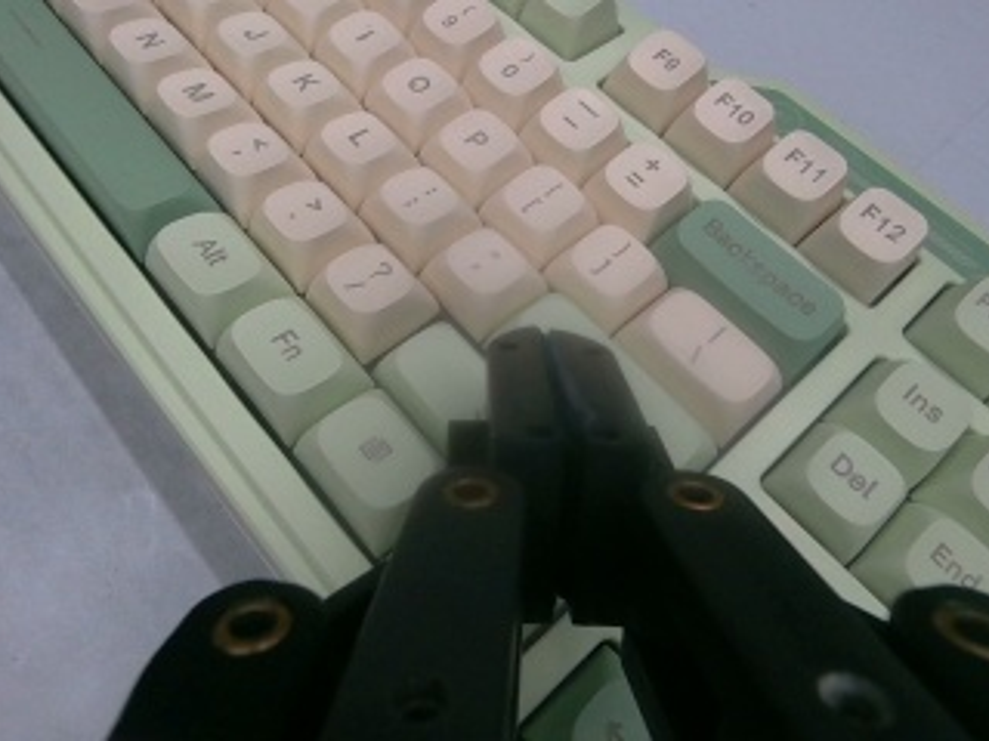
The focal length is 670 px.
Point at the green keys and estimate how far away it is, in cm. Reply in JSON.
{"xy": [443, 375], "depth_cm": 11.0}
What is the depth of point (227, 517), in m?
0.123
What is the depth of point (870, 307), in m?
0.131
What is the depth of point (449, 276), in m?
0.120
